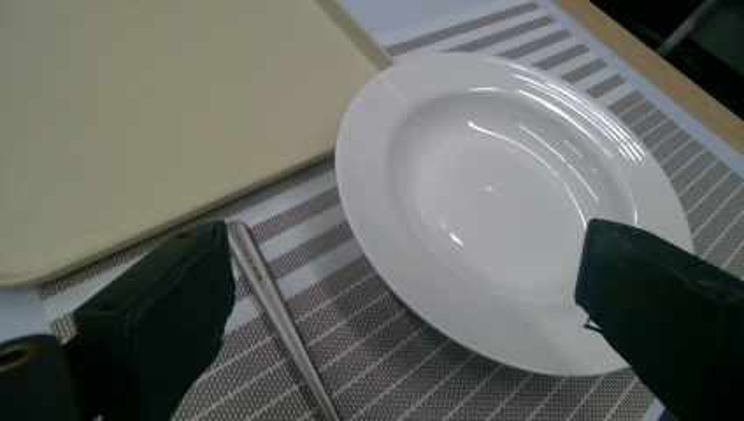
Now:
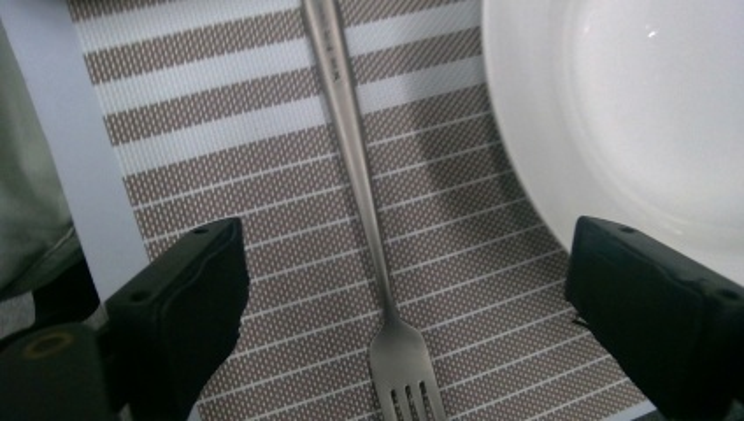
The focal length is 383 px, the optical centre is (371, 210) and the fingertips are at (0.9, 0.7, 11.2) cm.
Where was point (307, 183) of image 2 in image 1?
[255, 367]
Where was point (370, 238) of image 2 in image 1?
[319, 397]
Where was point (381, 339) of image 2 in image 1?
out of view
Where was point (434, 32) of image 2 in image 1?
[323, 229]
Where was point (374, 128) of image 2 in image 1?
[298, 307]
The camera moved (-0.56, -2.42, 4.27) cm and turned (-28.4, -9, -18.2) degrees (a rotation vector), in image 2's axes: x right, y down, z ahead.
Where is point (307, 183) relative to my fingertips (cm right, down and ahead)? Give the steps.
In image 1: (255, 367)
Lens distortion: small
Without the rotation = (255, 367) rotated by (28.4, 9, 18.2) degrees = (312, 139)
Disparity in y = 139 - 183 = -44 px
Pixels from centre = 139 - 210 = -71 px
Depth = (focal length × move down - pixels from centre × move ahead) / disparity = (383 × (-2.42) - (-71) × 4.27) / (-44) = (-926.86 - (-303.17)) / (-44) = -623.69 / (-44) = 14.2 cm
Right of the camera = (x - centre x) × depth / focal length = (307 - 371) × 14.2 / 383 = -2.4 cm
Down from the camera = (y - centre y) × depth / focal length = (183 - 210) × 14.2 / 383 = -1.0 cm
Offset = (right, down, depth) - fingertips = (-2.4, -1.0, 14.2) - (0.9, 0.7, 11.2) = (-3.3, -1.7, 3.0) cm
Between the fingers? no
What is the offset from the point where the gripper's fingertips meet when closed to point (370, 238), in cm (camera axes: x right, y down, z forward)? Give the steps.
In image 1: (319, 397)
Lens distortion: small
Without the rotation = (319, 397) rotated by (28.4, 9, 18.2) degrees = (360, 182)
Disparity in y = 182 - 238 = -56 px
Pixels from centre = 182 - 210 = -28 px
Depth = (focal length × move down - pixels from centre × move ahead) / disparity = (383 × (-2.42) - (-28) × 4.27) / (-56) = (-926.86 - (-119.56)) / (-56) = -807.3 / (-56) = 14.4 cm
Right of the camera = (x - centre x) × depth / focal length = (370 - 371) × 14.4 / 383 = 0.0 cm
Down from the camera = (y - centre y) × depth / focal length = (238 - 210) × 14.4 / 383 = 1.1 cm
Offset = (right, down, depth) - fingertips = (0.0, 1.1, 14.4) - (0.9, 0.7, 11.2) = (-0.9, 0.4, 3.2) cm
Between the fingers? no
